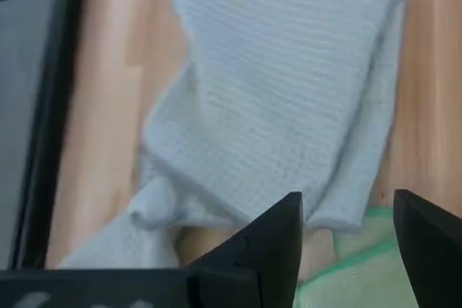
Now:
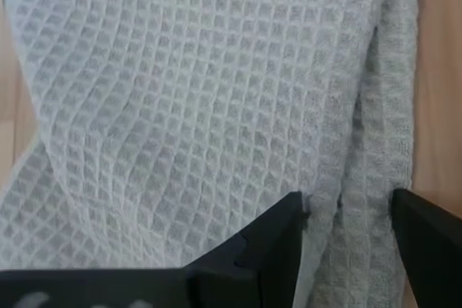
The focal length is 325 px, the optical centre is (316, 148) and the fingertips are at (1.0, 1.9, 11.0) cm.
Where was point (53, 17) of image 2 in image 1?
[203, 2]
